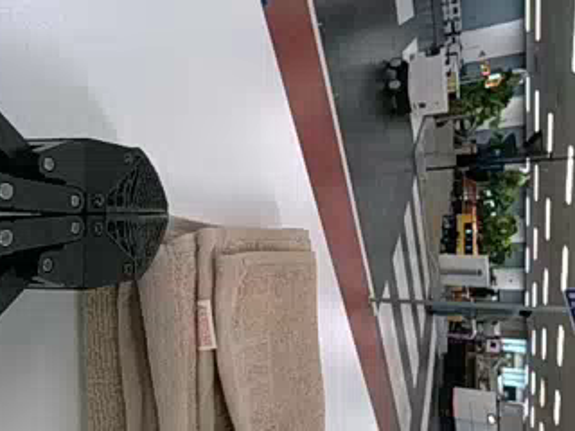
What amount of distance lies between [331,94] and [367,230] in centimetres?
137.2

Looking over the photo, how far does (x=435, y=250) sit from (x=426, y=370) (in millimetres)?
2455

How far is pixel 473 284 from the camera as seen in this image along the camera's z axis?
712.5cm

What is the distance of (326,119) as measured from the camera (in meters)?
2.86

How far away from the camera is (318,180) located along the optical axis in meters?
2.68

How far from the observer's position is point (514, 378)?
33.604 ft

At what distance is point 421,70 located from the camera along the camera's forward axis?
4.65 m

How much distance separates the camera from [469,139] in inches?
376.46

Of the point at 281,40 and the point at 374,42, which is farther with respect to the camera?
the point at 374,42

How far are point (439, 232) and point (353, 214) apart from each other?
5.91m

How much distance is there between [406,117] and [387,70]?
1414 mm

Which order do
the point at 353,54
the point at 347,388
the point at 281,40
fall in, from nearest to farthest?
the point at 347,388, the point at 281,40, the point at 353,54

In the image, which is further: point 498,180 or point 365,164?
point 498,180

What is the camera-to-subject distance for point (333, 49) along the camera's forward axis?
3090 millimetres

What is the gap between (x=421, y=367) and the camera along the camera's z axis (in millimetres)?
6009

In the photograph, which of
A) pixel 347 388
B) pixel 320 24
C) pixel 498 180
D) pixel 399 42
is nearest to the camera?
pixel 347 388

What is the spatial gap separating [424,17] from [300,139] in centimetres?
802.2

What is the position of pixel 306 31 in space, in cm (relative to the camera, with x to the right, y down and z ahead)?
(12.9, -124.7, 261.6)

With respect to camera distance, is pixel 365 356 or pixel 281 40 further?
pixel 365 356

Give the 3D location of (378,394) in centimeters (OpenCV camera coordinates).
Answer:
(88.9, 175.0, 377.4)

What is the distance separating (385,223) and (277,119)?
13.592 feet

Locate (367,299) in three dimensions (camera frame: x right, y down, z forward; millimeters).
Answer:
(744, 776, 3598)

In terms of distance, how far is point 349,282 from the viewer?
124.39 inches
